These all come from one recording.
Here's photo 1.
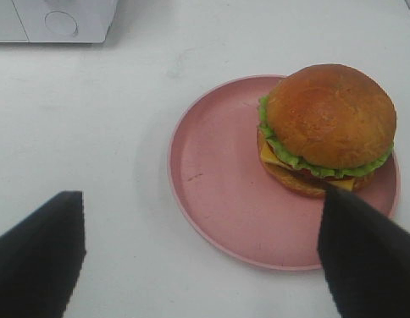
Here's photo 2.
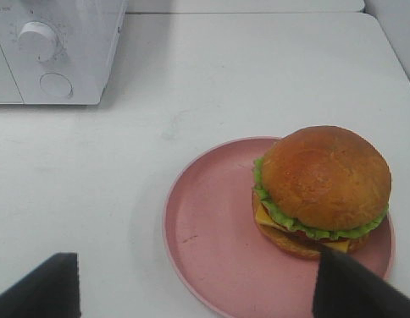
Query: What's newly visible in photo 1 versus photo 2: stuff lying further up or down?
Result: Down
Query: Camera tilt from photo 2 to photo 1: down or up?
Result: Down
